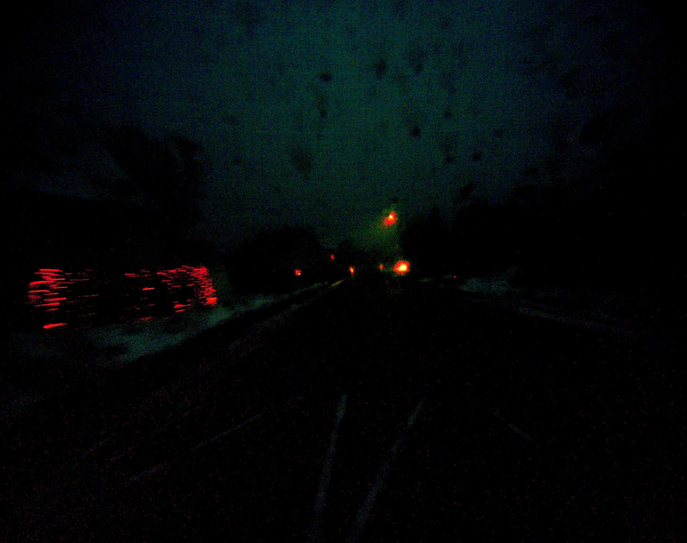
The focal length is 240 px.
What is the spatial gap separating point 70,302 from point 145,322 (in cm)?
216

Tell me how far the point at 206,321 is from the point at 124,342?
2.44 metres

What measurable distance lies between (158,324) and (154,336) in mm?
1227

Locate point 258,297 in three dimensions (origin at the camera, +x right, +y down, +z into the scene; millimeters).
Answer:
(-6253, 1659, 17451)

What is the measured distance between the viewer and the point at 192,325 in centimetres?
731

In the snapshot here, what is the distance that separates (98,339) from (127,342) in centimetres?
71

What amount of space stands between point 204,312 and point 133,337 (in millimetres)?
2469

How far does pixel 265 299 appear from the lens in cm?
1638

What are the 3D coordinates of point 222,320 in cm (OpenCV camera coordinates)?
(-415, 157, 821)

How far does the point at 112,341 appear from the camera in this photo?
554cm

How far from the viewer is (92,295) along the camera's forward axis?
6.40 metres

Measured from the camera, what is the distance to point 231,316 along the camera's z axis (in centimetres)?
873

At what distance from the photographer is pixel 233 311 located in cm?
949

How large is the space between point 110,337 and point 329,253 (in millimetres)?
57299

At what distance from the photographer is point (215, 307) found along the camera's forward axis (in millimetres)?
10186

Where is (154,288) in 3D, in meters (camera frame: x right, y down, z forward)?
(-6.44, 0.47, 8.18)

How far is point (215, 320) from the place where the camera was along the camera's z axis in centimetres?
813

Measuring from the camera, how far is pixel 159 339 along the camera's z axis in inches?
234
